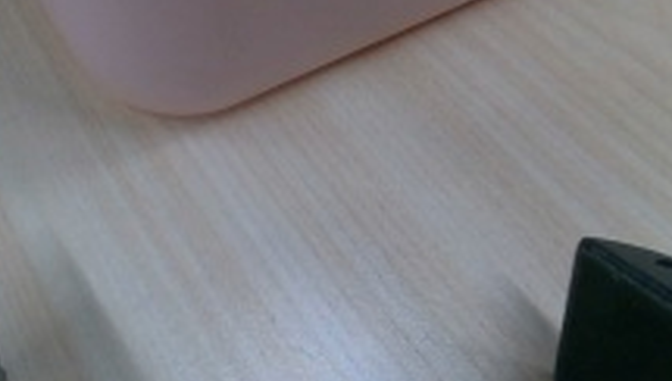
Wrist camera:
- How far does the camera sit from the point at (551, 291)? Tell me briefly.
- Maybe 150 mm.
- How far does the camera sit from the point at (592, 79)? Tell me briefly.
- Maybe 184 mm.
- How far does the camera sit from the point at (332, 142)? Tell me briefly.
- Maybe 164 mm.
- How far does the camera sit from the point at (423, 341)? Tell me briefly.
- Maybe 140 mm.
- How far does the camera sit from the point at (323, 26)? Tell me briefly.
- Maybe 151 mm.
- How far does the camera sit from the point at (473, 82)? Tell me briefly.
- Maybe 179 mm.
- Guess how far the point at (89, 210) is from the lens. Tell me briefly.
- About 145 mm from the camera.
